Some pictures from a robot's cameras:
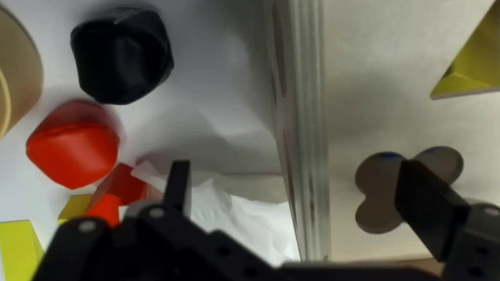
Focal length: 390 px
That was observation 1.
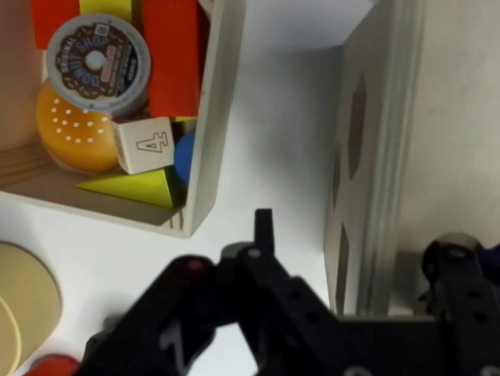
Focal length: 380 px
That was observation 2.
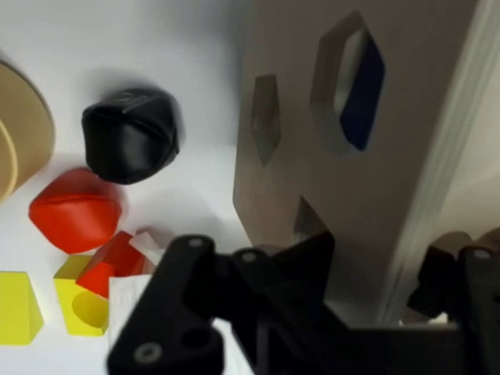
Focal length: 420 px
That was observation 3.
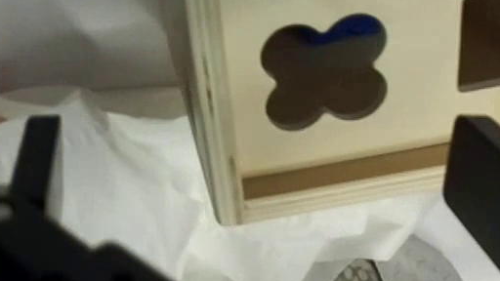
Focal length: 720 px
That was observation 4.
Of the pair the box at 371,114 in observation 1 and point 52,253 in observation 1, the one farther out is the box at 371,114 in observation 1.
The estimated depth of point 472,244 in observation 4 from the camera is 44.9 centimeters.
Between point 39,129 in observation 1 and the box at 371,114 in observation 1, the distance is 19.5 centimeters.
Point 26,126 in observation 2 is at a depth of 24.9 centimeters.
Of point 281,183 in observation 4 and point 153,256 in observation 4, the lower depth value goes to point 281,183 in observation 4.
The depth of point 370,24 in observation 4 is 23.4 centimeters.
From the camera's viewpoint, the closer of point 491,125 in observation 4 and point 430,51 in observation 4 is point 491,125 in observation 4.
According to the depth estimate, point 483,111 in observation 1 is 14.3 centimeters from the camera.
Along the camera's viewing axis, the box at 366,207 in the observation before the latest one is 11.3 centimeters out.
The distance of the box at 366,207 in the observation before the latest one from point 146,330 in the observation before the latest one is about 6.4 centimeters.
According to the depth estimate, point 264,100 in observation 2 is 24.0 centimeters from the camera.
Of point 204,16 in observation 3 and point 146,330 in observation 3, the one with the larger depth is point 204,16 in observation 3.
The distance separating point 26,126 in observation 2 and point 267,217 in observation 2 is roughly 18.5 centimeters.
